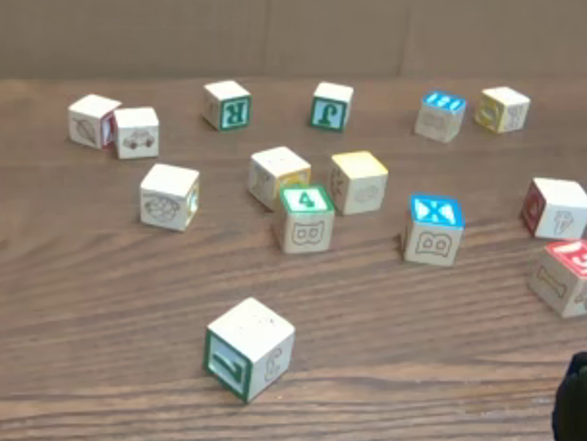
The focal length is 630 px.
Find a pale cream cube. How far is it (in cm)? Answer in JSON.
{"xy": [172, 182], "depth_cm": 39.9}
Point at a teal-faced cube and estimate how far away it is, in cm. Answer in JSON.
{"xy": [250, 335], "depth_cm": 29.0}
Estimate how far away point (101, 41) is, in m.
0.61
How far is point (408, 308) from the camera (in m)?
0.35
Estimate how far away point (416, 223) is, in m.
0.38
